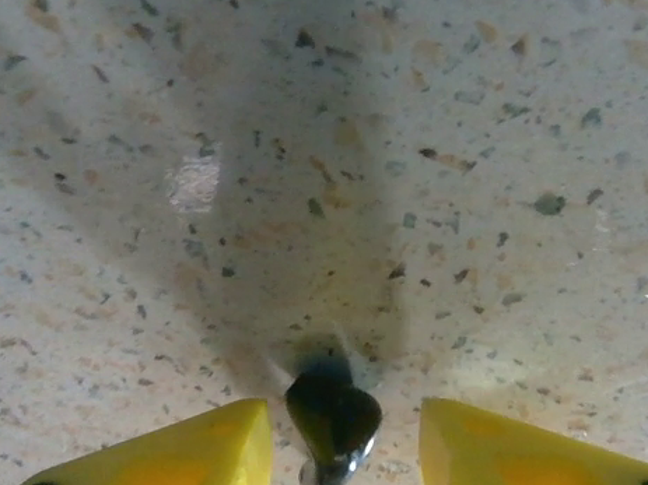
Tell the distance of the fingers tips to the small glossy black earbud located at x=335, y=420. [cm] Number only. 0.8
